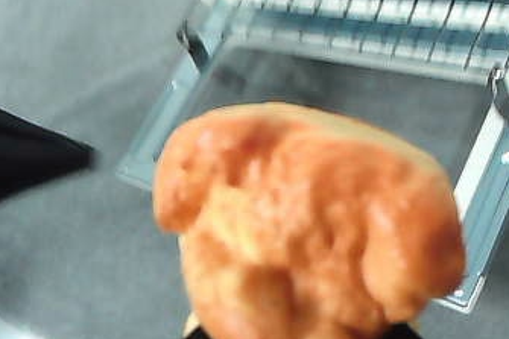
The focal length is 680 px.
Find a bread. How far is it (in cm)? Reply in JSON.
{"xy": [318, 224], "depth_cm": 9.1}
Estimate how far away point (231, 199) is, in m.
0.095
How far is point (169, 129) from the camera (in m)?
0.568
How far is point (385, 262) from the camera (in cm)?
9.0
